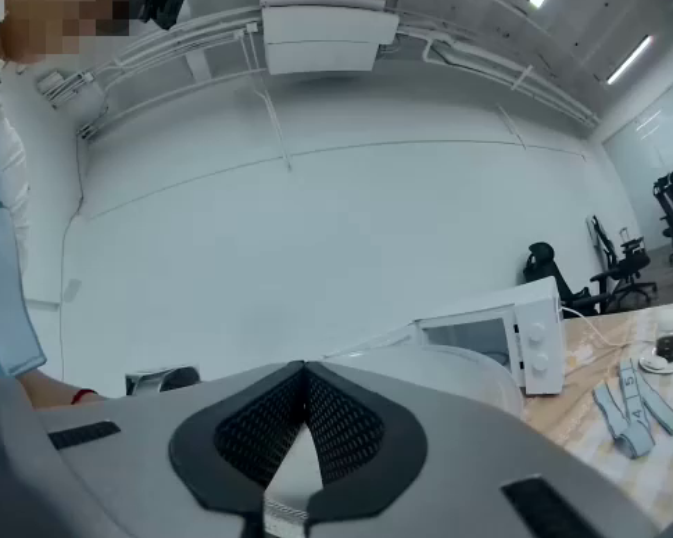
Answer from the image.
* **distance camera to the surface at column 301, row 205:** 1.21 meters
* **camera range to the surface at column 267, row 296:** 1.08 meters
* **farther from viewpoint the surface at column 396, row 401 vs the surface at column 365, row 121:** The surface at column 365, row 121
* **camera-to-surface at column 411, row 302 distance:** 1.22 meters
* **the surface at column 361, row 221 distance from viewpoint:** 1.26 meters
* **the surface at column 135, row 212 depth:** 1.00 meters
